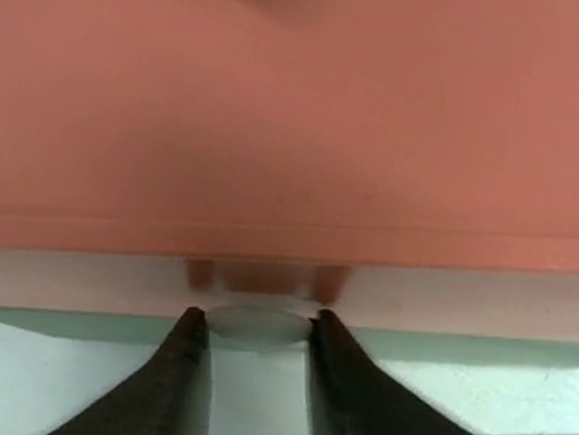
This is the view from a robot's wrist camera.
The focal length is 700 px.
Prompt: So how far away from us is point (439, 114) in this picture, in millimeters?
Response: about 110 mm

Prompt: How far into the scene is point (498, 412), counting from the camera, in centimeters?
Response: about 23.4 cm

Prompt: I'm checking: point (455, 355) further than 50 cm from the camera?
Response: no

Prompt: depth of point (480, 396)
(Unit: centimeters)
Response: about 23.6 cm

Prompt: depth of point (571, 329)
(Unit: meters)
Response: about 0.155 m

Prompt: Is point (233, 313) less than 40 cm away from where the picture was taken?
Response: yes

